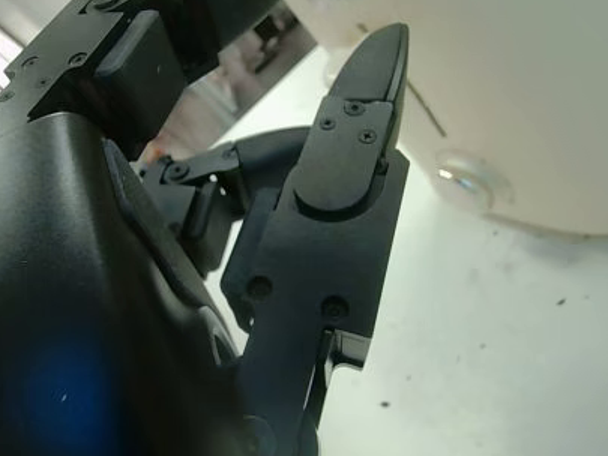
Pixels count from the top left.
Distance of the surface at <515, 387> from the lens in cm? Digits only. 18.7
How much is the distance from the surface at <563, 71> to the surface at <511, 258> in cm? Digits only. 9.9
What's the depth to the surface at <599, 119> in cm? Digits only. 16.2
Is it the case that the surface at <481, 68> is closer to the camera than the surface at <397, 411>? Yes
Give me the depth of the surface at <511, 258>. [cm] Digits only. 22.7
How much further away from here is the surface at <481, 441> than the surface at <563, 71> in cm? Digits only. 3.0
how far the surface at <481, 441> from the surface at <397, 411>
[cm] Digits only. 4.0
